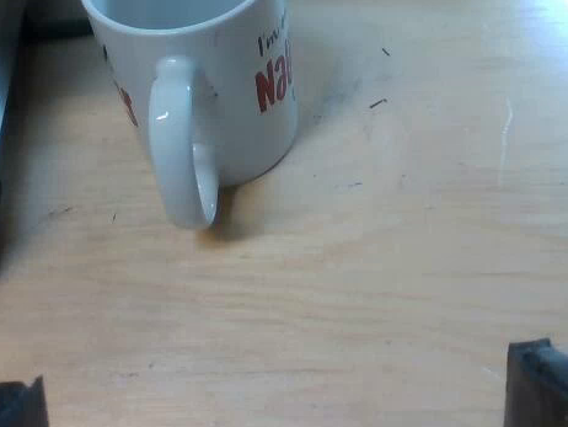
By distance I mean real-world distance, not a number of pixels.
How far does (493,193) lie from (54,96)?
23.3cm

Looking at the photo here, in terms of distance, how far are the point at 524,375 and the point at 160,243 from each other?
0.845ft

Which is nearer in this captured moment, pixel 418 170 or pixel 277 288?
pixel 277 288

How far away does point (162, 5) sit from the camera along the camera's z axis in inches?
13.87

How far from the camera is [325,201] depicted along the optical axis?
1.136 ft

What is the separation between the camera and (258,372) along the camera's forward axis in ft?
0.979

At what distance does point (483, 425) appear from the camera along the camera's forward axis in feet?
0.909

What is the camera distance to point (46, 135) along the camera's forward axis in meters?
0.389

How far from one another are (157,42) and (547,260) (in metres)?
0.180

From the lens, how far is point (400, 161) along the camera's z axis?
0.355 metres

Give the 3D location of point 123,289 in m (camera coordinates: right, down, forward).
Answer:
(-0.071, 0.034, 0.328)

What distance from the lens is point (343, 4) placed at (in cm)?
42.6

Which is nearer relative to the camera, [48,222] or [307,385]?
[307,385]

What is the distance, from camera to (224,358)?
11.94 inches

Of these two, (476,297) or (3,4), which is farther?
(3,4)

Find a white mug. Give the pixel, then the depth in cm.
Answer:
(196, 55), 28.9 cm

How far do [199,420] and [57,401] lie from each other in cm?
6.0

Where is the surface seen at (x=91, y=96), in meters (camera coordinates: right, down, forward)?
(-0.103, -0.063, 0.403)
